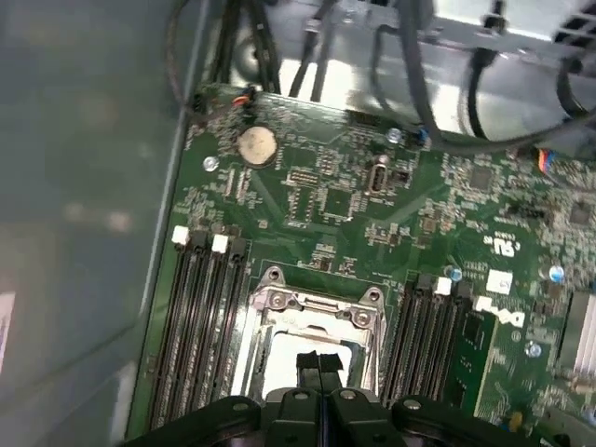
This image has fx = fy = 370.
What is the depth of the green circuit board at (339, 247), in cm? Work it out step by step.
Real span ≈ 22.7 cm
Edges: (171, 208), (568, 301)
Span in pixels = sqrt((568 - 171)^2 + (301 - 208)^2) = 408 px
Depth = focal length * real span / span in pixels = 370 * 22.7 / 408 = 20.6 cm
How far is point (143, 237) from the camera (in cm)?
18.2
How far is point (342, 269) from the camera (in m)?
0.204
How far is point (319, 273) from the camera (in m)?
0.204
